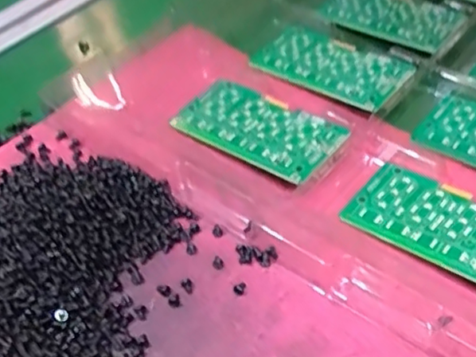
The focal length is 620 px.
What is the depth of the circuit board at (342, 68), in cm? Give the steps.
Edge pixels: (264, 45), (398, 90)
Physical size ~ 8.6 cm
Apparent size = sqrt((398 - 264)**2 + (90 - 45)**2) = 141 px
Distance from the camera = focal length * physical size / apparent size = 620 * 8.6 / 141 = 37.8 cm
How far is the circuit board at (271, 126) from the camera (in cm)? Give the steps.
Edge pixels: (189, 102), (327, 160)
Physical size ~ 8.3 cm
Apparent size = sqrt((327 - 189)**2 + (160 - 102)**2) = 150 px
Distance from the camera = focal length * physical size / apparent size = 620 * 8.3 / 150 = 34.3 cm
